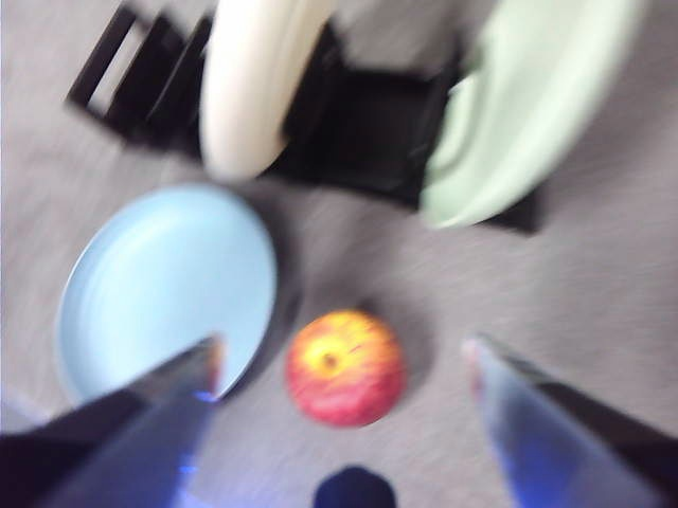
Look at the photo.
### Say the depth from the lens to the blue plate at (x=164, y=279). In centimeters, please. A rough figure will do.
About 41 cm from the camera.

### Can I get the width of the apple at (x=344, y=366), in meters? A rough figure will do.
0.07 m

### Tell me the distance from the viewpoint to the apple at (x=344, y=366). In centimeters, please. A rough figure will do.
28 cm.

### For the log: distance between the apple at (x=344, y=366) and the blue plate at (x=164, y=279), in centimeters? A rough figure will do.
I get 21 cm.

